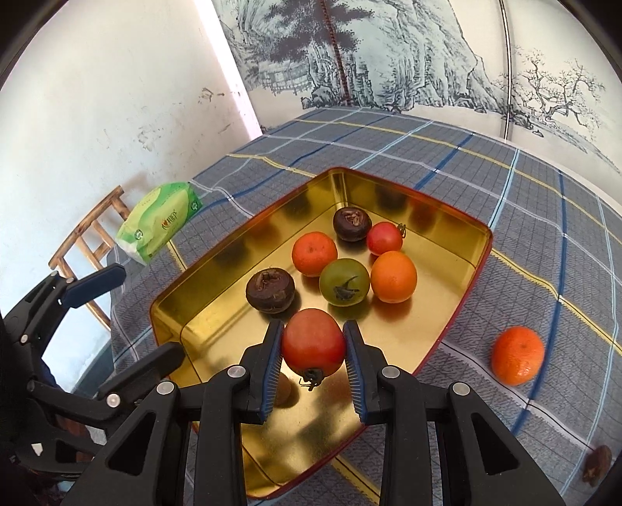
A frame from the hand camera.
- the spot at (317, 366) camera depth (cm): 9.7
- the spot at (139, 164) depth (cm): 72.2
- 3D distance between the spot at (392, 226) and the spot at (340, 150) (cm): 24.5
